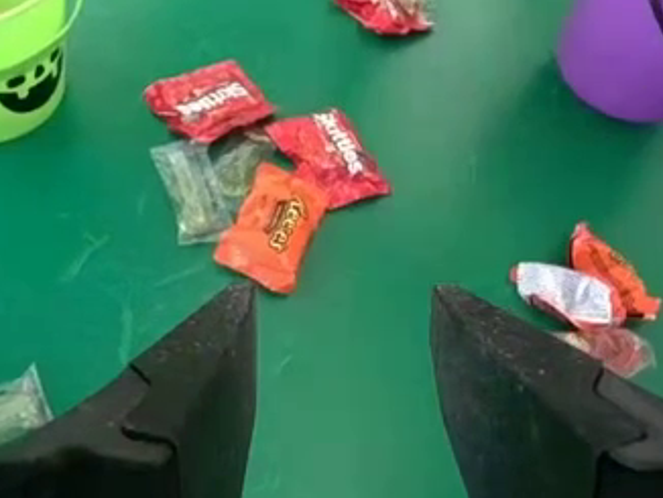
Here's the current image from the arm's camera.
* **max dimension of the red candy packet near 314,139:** 7.2 cm
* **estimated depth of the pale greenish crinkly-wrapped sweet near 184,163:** 44.2 cm
